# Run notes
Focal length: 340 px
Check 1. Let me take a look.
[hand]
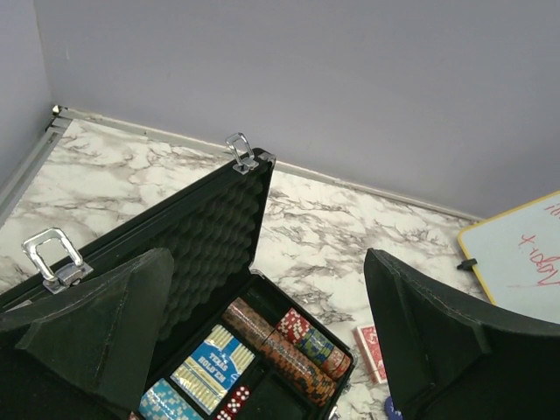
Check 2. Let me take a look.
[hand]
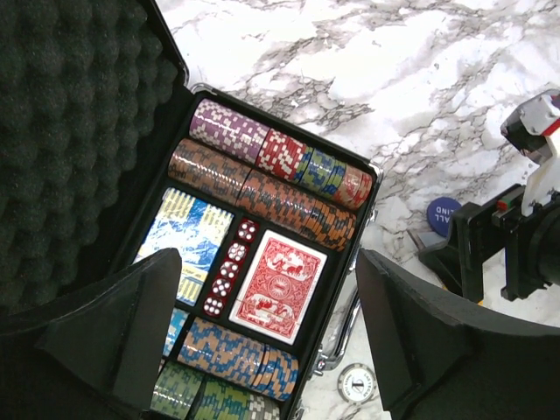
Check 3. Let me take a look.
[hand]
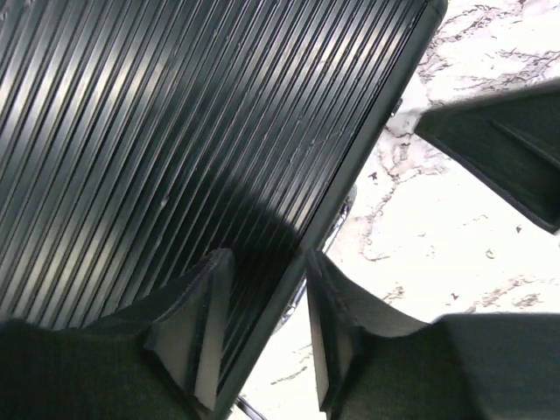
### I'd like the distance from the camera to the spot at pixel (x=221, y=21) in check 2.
approximately 37.7 centimeters

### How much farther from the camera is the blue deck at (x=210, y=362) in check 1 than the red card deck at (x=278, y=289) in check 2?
11.0 centimeters

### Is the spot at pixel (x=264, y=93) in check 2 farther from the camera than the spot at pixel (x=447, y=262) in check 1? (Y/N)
N

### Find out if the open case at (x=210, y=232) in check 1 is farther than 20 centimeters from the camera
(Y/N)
Y

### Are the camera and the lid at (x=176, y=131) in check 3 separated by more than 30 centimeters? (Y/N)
N

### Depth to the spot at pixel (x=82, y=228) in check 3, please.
approximately 13.0 centimeters

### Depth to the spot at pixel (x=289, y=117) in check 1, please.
approximately 70.3 centimeters

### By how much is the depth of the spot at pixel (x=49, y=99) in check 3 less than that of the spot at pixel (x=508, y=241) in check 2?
13.7 centimeters

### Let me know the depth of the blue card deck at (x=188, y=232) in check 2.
approximately 31.4 centimeters

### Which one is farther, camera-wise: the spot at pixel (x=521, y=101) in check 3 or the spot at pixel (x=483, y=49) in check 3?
the spot at pixel (x=483, y=49) in check 3

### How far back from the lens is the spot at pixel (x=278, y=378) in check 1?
approximately 45.7 centimeters

